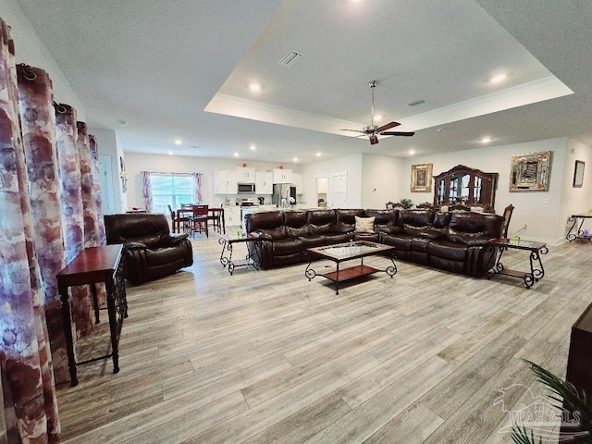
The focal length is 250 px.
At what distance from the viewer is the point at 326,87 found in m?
3.94

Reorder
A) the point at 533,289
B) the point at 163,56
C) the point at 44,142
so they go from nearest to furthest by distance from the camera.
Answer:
the point at 44,142 → the point at 163,56 → the point at 533,289

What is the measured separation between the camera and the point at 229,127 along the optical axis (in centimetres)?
515

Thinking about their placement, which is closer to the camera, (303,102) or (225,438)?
(225,438)

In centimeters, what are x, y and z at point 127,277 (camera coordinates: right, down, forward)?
(-259, 86, 378)

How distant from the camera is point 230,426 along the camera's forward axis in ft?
4.78

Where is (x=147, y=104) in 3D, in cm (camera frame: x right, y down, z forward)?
(-240, -190, 398)

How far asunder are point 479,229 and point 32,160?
19.0 feet

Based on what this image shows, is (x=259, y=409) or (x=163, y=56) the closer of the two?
(x=259, y=409)

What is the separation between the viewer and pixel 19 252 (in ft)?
3.96

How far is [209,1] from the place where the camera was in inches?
74.4

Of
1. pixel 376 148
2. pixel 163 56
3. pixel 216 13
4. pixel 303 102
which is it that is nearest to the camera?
pixel 216 13

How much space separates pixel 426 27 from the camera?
255 centimetres

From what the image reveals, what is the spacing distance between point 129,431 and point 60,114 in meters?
2.57

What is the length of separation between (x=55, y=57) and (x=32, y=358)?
3.07m

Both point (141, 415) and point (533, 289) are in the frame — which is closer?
point (141, 415)

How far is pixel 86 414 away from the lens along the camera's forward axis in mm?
1542

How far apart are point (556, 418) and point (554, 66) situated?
3.50 meters

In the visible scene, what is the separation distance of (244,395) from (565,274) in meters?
5.40

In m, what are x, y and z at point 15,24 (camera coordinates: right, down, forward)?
(-2.08, -1.47, 1.83)

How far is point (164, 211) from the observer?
896 cm

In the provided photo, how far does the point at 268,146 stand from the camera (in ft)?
24.0

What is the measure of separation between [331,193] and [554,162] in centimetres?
623
